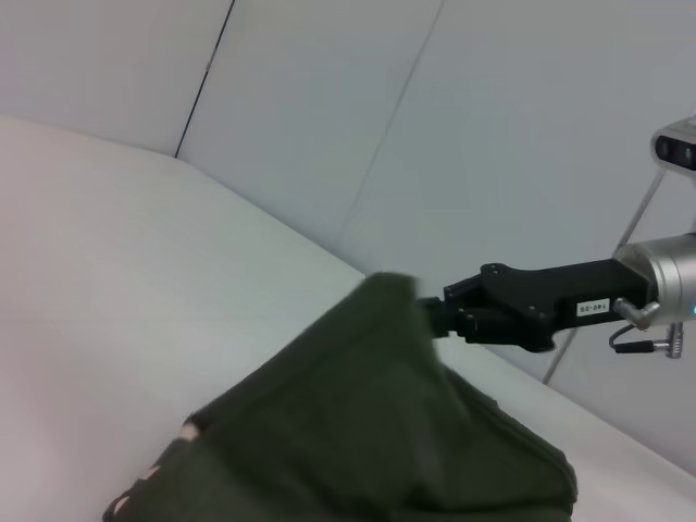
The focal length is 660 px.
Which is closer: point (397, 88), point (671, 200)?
Point (671, 200).
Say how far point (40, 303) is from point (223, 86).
About 777 mm.
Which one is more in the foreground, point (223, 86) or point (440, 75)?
Point (440, 75).
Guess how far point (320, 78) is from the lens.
About 1074 mm.
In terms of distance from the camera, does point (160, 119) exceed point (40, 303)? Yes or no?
Yes.
